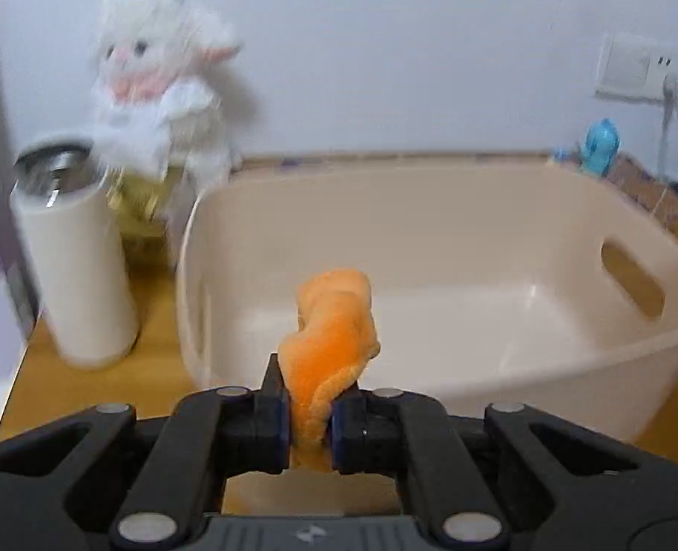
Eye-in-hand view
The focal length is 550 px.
What's the depth to the spot at x=340, y=40?
Answer:
It's roughly 0.600m from the lens.
Range to the spot at x=457, y=47?
Answer:
Its depth is about 0.625m.
If I'm looking through this camera, how far away is the spot at x=665, y=379?
Answer:
Estimated at 0.267m.
closer one? the spot at x=27, y=76 / the spot at x=205, y=239
Answer:
Pretty sure it's the spot at x=205, y=239.
Give me the range from the camera to the spot at x=216, y=149.
Answer:
0.555m or so.
Work out how far the spot at x=402, y=360 is from the camera's viewpoint.
Answer:
Roughly 0.390m from the viewpoint.
Can you measure the spot at x=27, y=76 to the spot at x=402, y=360?
Answer:
I'd say 0.534m.
